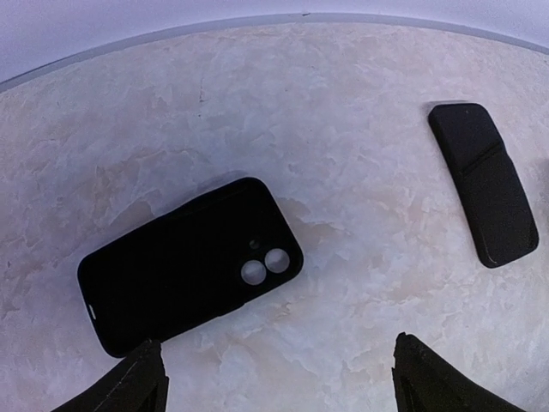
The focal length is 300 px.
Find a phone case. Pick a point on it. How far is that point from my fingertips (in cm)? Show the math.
Where the fingertips would meet: at (279, 356), depth ≈ 9.4 cm
Phone case: at (168, 276), depth ≈ 18.8 cm
Forward = object depth - fingertip depth = 18.8 - 9.4 = 9.4 cm
Right of the fingertips ≈ -7.2 cm
Down from the fingertips ≈ -0.4 cm
Straight-line distance = √(forward² + right² + down²) = √(9.4² + (-7.2)² + (-0.4)²) = 11.8 cm
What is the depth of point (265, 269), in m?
0.197
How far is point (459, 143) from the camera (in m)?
0.226
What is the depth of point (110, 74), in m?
0.250
